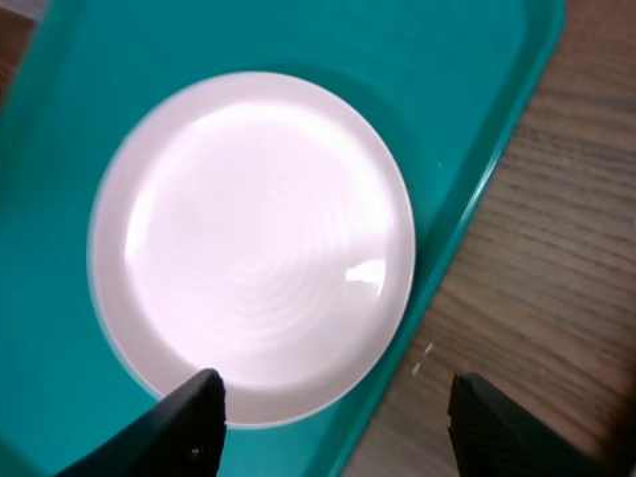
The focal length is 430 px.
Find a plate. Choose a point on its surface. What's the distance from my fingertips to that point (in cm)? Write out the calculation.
Where the fingertips would meet: at (335, 394), depth: about 9.5 cm
Plate: at (251, 247), depth: about 24.6 cm
Ahead = object depth - fingertip depth = 24.6 - 9.5 = 15.1 cm
Right of the fingertips: about -4.9 cm
Down from the fingertips: about -2.9 cm
Straight-line distance = sqrt(ahead^2 + right^2 + down^2) = sqrt(15.1^2 + (-4.9)^2 + (-2.9)^2) = 16.1 cm
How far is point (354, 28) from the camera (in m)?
0.239
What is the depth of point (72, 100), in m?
0.289
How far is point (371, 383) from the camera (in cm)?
22.4
